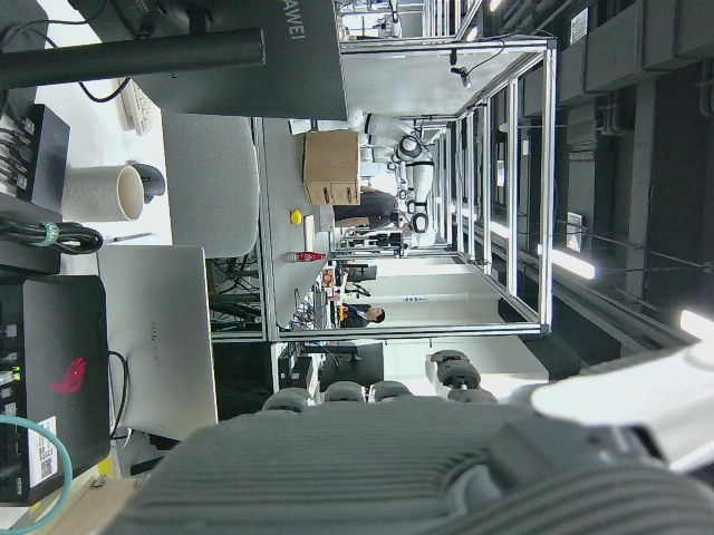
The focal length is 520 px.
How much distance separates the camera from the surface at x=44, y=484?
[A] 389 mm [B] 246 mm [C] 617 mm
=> [C] 617 mm
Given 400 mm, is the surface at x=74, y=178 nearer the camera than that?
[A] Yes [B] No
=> [B] No
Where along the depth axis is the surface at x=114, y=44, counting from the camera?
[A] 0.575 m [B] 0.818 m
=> [A] 0.575 m
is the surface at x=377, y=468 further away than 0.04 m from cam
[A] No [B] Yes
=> [B] Yes
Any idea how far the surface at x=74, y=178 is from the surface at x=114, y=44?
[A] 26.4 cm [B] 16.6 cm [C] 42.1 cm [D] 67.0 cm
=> [A] 26.4 cm
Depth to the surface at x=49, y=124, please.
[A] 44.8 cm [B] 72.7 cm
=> [B] 72.7 cm
